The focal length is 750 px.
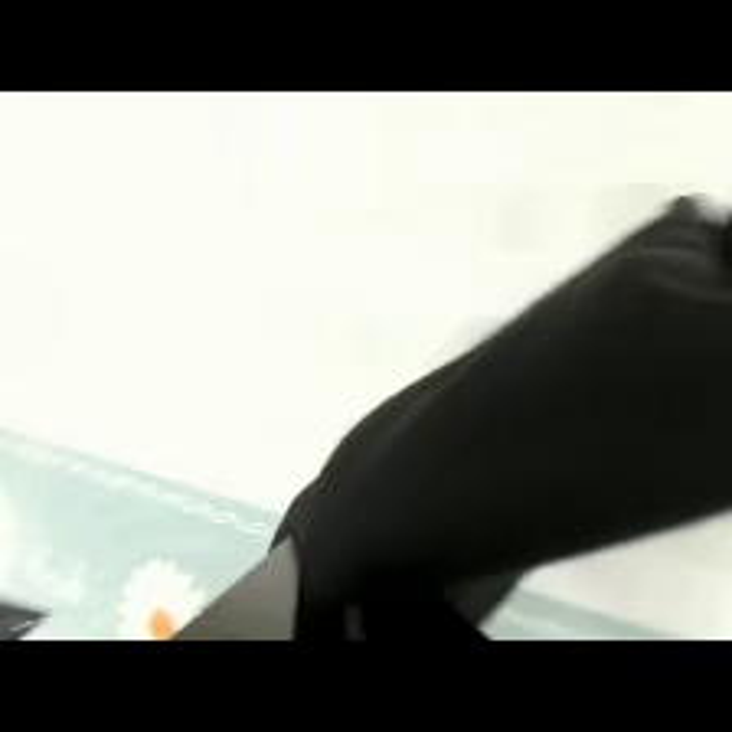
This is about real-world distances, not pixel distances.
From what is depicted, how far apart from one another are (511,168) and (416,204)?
66 mm

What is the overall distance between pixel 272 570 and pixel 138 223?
55.9 cm

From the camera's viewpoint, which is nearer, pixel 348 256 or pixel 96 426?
pixel 348 256

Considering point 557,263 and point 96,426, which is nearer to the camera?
point 557,263

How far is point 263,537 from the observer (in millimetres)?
589

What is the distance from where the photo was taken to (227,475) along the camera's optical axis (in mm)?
611

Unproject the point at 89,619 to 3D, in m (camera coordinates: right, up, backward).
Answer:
(-0.225, -0.211, -0.742)

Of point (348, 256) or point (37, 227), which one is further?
point (37, 227)

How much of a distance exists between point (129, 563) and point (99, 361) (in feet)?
0.633

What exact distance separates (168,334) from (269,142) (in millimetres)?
188

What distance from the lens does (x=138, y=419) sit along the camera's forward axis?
681 mm

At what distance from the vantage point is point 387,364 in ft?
1.659

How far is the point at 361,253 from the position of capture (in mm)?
514

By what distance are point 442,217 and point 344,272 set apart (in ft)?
0.277

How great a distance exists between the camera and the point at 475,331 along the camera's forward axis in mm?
463

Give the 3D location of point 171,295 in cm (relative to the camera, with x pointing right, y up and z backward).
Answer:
(-12.6, 9.6, -64.5)

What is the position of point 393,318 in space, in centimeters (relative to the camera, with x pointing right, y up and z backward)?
(5.1, 5.9, -50.2)

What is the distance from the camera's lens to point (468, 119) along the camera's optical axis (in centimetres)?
45.2

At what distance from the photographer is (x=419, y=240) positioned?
19.01 inches

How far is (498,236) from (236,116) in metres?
0.247

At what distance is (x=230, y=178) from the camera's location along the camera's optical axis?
585 millimetres
